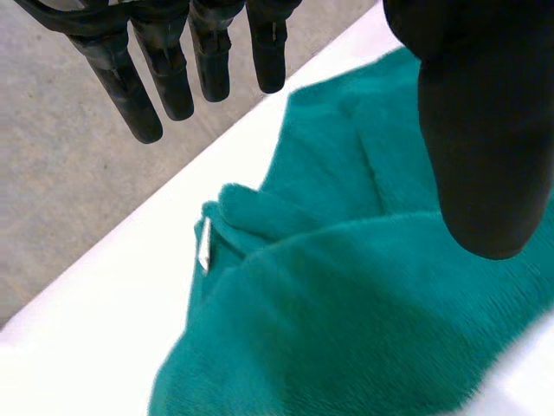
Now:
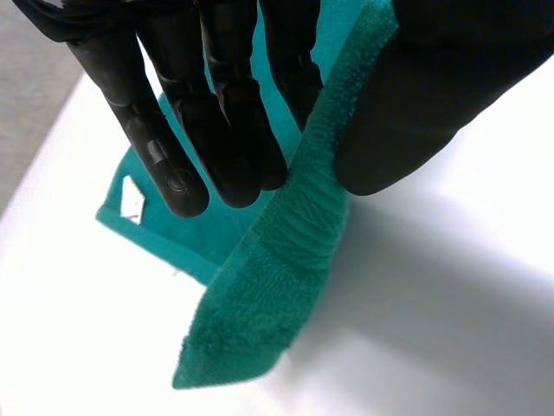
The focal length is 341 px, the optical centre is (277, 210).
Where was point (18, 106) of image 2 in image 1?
[106, 191]
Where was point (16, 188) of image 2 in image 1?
[69, 265]
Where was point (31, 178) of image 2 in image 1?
[86, 261]
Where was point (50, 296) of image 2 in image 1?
out of view
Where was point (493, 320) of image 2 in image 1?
out of view
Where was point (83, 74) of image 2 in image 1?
[174, 177]
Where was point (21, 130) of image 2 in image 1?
[98, 213]
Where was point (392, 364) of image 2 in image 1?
out of view
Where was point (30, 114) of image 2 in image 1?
[113, 201]
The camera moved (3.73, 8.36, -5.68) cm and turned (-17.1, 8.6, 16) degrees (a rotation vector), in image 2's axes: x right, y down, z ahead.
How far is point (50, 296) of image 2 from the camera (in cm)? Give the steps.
Match in image 1: out of view, so can't triangulate
Estimated depth ≈ 42.0 cm
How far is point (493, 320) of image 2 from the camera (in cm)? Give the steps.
Match in image 1: out of view, so can't triangulate
Estimated depth ≈ 17.3 cm
